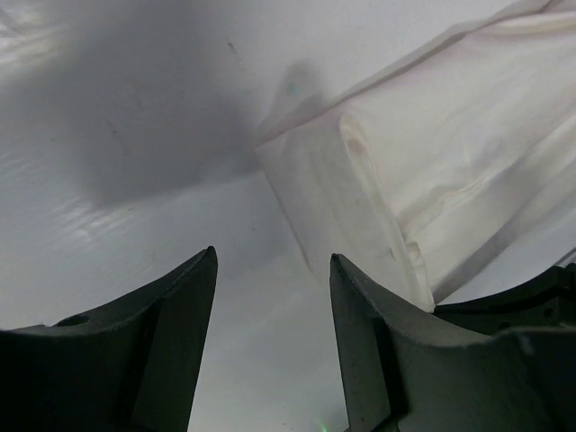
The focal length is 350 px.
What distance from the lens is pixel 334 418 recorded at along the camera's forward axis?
359 millimetres

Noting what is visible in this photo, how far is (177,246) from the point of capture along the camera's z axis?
0.190m

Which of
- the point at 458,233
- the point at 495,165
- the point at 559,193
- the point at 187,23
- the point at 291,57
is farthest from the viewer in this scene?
the point at 559,193

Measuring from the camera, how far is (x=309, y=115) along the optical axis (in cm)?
19.0

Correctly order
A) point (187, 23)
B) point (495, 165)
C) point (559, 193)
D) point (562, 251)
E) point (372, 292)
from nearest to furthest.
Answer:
point (372, 292)
point (187, 23)
point (495, 165)
point (559, 193)
point (562, 251)

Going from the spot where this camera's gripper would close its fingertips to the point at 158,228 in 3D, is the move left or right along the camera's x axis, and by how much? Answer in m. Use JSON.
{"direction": "left", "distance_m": 0.060}

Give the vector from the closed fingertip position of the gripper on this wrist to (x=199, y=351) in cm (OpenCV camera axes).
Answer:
(-2.5, 2.9, -2.5)

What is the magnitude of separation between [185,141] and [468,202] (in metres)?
0.224

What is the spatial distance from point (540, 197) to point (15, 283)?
0.406 meters

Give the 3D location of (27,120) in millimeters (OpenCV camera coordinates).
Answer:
(-102, -39, 137)

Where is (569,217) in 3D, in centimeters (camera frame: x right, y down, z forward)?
(31.5, -0.1, 38.8)

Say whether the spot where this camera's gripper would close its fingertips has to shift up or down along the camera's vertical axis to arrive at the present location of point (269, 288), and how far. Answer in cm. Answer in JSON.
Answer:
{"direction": "down", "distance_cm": 2.9}

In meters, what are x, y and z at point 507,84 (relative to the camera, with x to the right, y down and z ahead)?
(0.146, -0.089, 0.230)

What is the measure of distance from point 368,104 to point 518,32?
120mm

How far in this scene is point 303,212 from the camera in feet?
0.694

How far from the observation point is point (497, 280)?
378 millimetres

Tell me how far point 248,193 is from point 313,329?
0.446ft

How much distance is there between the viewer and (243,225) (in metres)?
0.203

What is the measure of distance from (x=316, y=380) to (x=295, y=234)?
163 millimetres

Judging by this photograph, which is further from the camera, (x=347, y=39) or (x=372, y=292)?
(x=347, y=39)

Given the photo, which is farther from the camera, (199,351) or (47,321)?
(47,321)

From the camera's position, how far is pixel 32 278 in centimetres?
16.5

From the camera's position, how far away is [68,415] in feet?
0.184

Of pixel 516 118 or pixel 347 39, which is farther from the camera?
pixel 516 118

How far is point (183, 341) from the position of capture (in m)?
0.104

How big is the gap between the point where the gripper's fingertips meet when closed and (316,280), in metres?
0.109

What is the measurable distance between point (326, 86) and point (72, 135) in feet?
0.404
